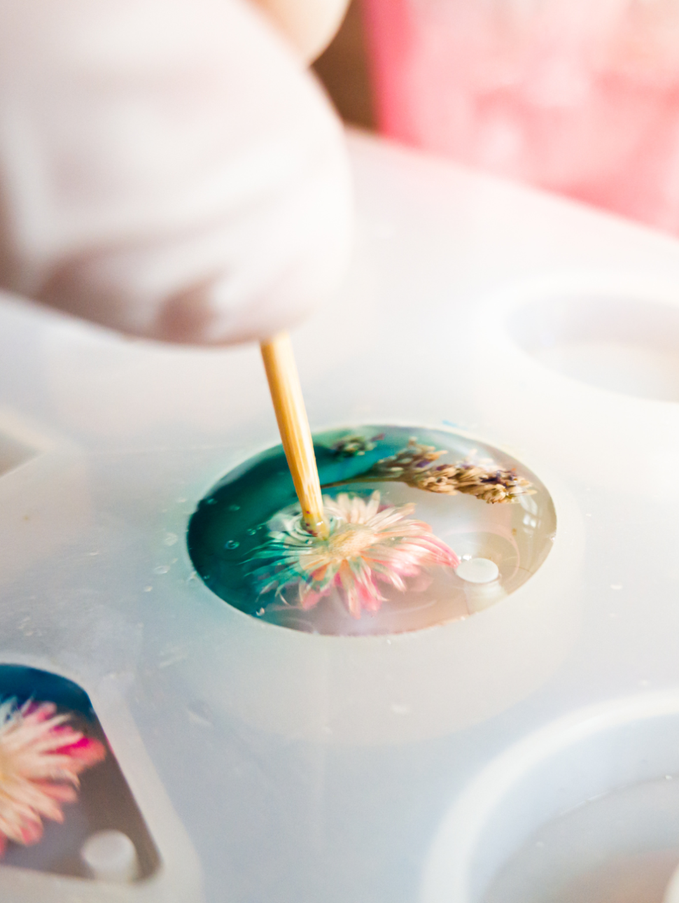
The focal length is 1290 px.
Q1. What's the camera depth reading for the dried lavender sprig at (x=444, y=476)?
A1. The camera is 11.3 centimetres from the dried lavender sprig at (x=444, y=476).

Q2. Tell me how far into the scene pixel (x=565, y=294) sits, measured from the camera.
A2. It's 14.5 centimetres away.

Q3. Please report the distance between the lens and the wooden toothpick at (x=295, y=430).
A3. That's 10.2 centimetres.

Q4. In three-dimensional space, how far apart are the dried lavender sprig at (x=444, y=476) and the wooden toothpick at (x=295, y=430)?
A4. The distance is about 1.7 centimetres.

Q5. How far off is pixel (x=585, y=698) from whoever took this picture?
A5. Close to 9.1 centimetres.

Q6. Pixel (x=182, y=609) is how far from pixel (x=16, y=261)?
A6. That's roughly 3.6 centimetres.

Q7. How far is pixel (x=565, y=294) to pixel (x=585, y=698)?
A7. roughly 6.5 centimetres

